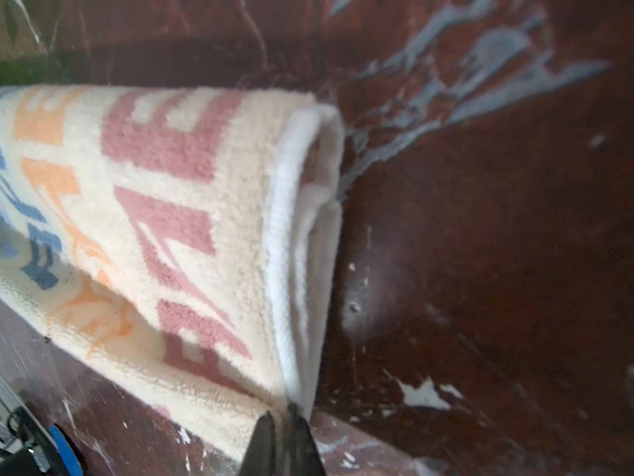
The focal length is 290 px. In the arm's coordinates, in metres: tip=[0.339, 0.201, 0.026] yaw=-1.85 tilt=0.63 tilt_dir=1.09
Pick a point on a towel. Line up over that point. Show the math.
Towel: at (165, 203)
Going straight down, the gripper lands at: (300, 396)
Offset right in the picture ≈ -0.027 m
Offset up in the picture ≈ 0.067 m
Picture right, in the arm's axes = (cos(yaw), sin(yaw)) = (cos(-1.85), sin(-1.85)) = (-0.276, -0.961)
Picture up, in the arm's axes = (-sin(yaw), cos(yaw)) = (0.961, -0.276)
Move = offset right * picture right + offset up * picture up = -0.027 * (-0.276, -0.961) + 0.067 * (0.961, -0.276) = (0.072, 0.007) m
Target = tip + move = (0.339, 0.201) + (0.072, 0.007) = (0.411, 0.208) m
Distance to move = sqrt(0.072^2 + 0.007^2) = 0.072 m
Lined up before the move (within 0.02 m)? 0.072 >= 0.02, so no
